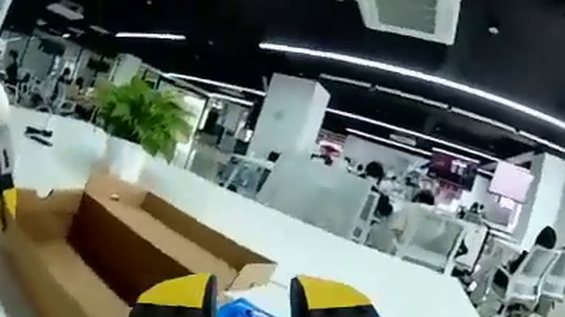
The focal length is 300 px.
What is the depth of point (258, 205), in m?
1.199
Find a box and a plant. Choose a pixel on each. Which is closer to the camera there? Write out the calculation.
Box: pixel (88, 249), depth: about 40.2 cm
Plant: pixel (139, 115), depth: about 87.6 cm
Depths: 40.2 < 87.6
Closer to the camera: box
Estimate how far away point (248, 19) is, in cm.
398.8
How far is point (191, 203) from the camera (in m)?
0.933
